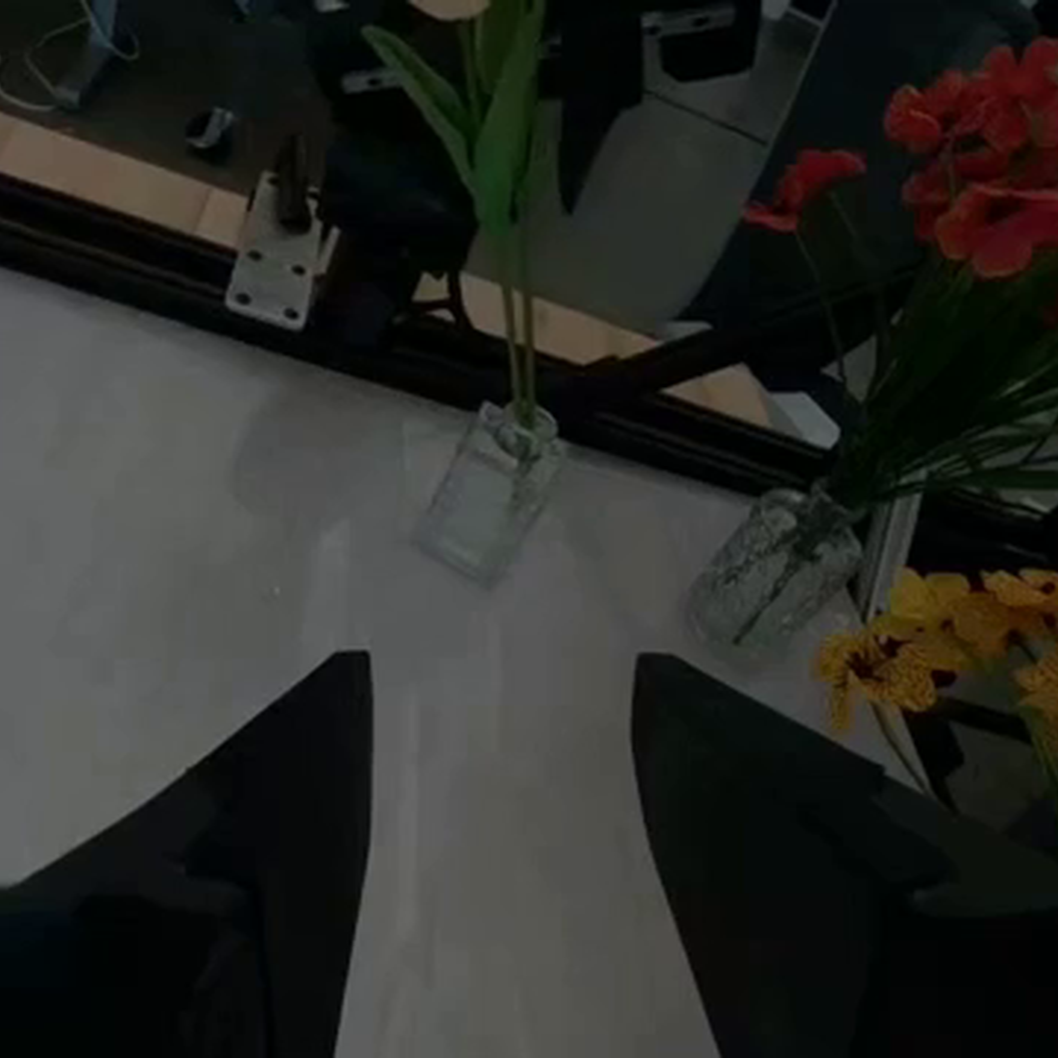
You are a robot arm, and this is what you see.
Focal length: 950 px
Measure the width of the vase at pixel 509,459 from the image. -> about 5.4 centimeters
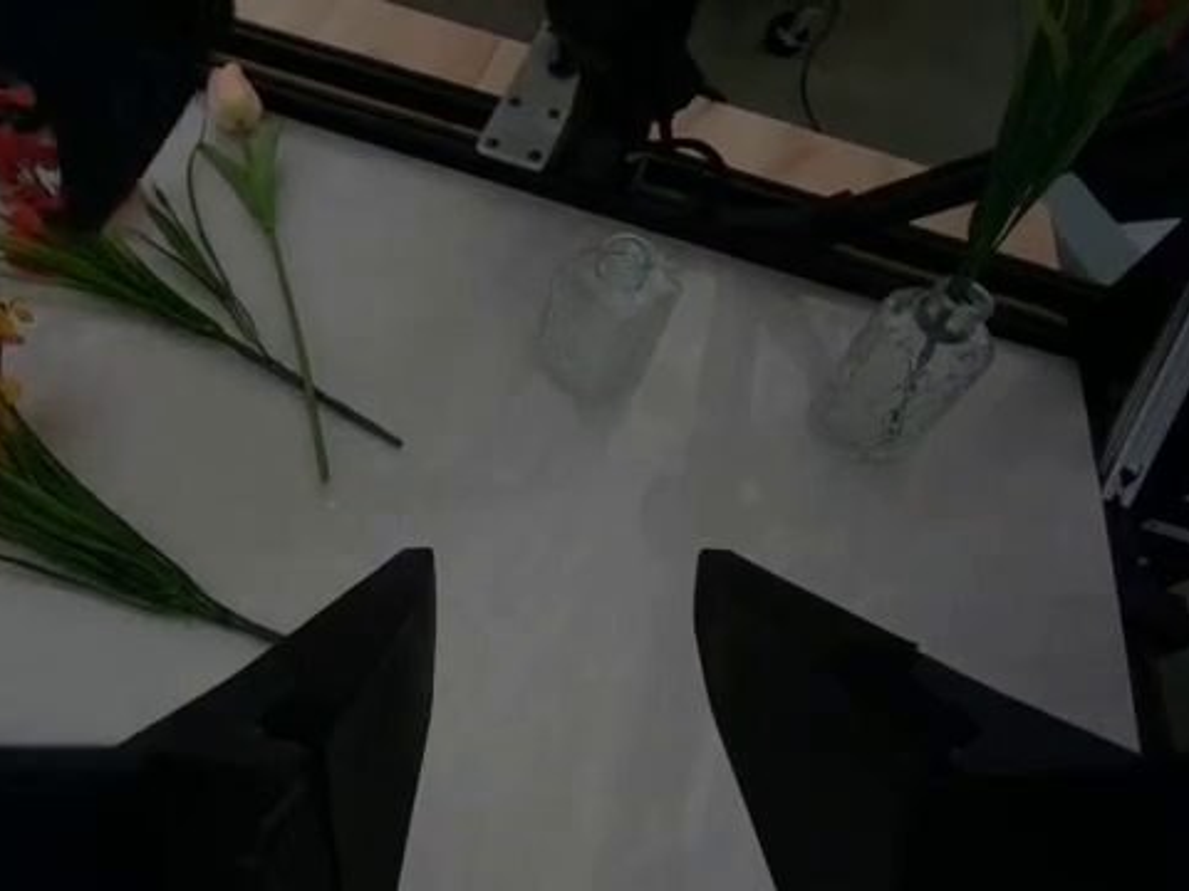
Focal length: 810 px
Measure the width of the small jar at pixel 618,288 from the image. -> about 6.5 centimeters
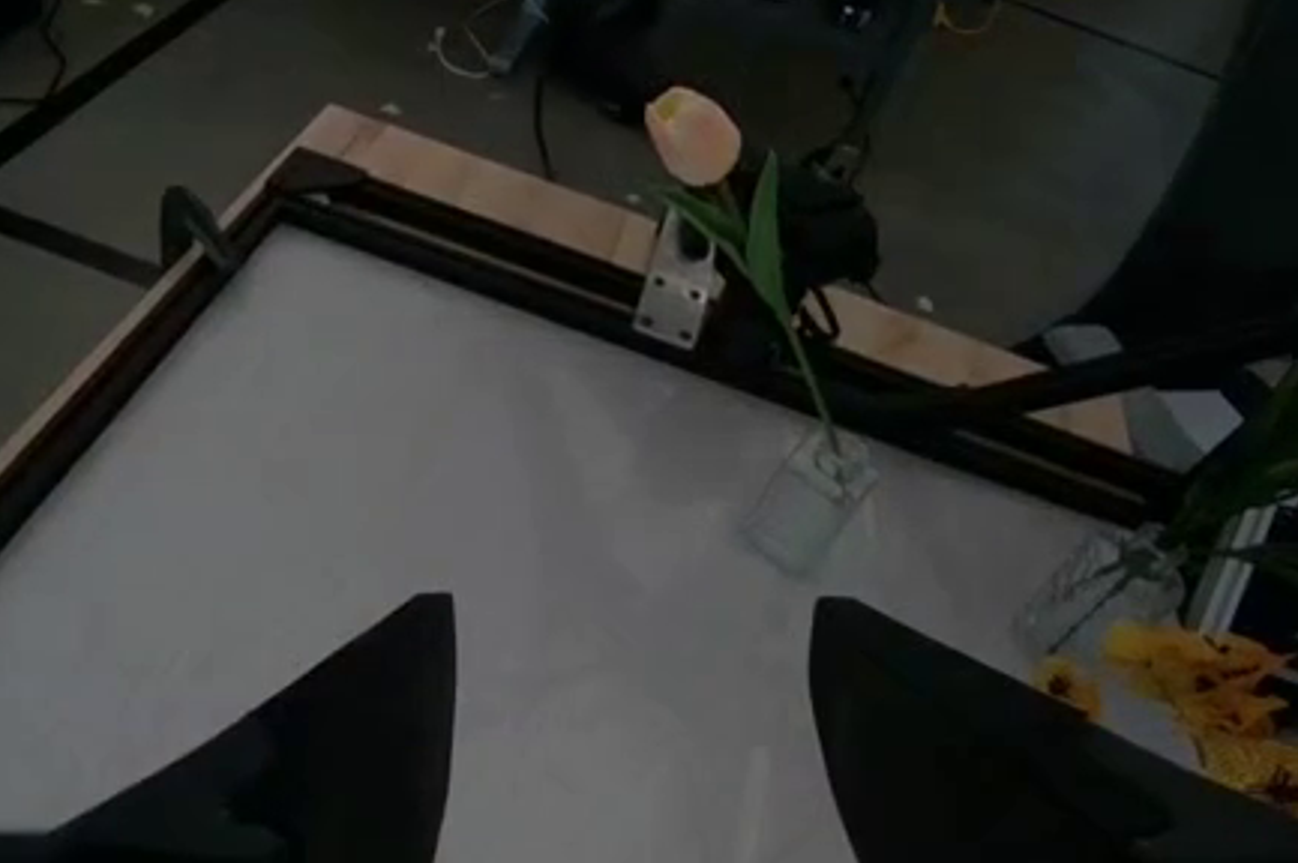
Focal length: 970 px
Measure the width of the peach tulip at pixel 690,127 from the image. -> about 4.3 centimeters
